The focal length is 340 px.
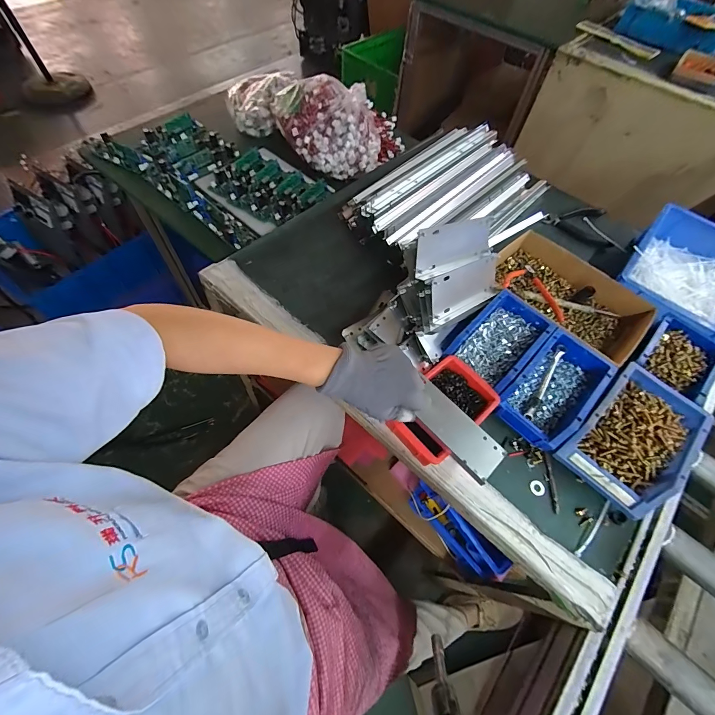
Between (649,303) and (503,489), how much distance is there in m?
0.42

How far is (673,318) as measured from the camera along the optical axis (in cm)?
56.6

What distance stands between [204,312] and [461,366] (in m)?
0.36

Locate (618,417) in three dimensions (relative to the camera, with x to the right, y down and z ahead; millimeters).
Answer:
(363, 84, 474)

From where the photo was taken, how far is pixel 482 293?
55.9cm

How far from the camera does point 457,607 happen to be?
3.146 feet

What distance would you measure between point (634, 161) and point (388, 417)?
1.60m

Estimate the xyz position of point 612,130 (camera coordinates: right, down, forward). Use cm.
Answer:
(97.5, -86.9, 130.0)

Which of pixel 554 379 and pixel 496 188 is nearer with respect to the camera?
pixel 554 379

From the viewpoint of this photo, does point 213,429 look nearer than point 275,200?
No

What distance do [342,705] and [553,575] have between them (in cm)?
35.6

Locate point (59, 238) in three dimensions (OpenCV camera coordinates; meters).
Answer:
(-1.035, -0.412, 1.180)

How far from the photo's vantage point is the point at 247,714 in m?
0.24

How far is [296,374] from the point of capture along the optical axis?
36.4 centimetres

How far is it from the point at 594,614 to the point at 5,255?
161.2 centimetres

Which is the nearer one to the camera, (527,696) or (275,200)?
(527,696)

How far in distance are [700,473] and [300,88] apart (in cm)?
113.1

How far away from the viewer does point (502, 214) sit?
2.417 ft

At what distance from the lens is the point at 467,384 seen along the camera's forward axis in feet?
1.67

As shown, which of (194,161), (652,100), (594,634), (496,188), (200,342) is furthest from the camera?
(652,100)

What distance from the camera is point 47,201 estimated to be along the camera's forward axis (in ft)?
3.62

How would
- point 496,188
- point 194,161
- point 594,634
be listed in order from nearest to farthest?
point 594,634 → point 496,188 → point 194,161

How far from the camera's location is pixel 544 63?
1306mm
